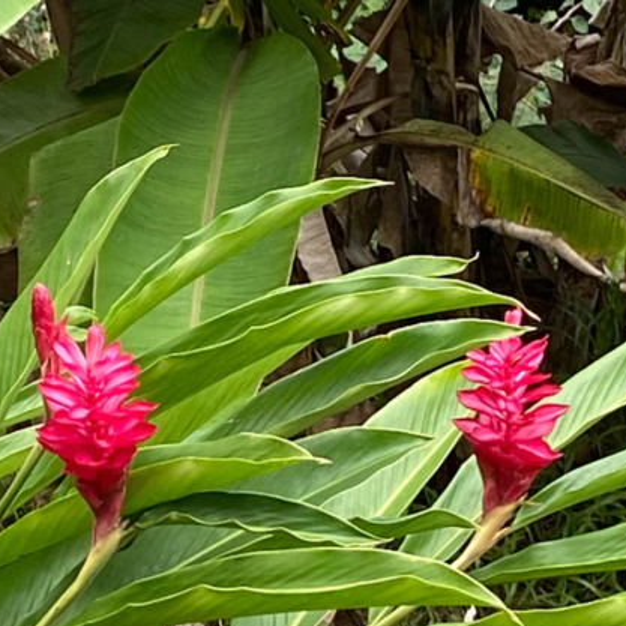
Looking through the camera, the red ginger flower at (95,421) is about 1.4 meters away.
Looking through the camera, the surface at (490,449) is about 1.5 meters away.
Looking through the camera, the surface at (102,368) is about 1.4 meters away.
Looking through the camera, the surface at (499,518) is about 1.6 meters away.
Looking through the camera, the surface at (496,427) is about 1.5 meters away.
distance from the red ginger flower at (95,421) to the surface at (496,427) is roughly 0.3 meters
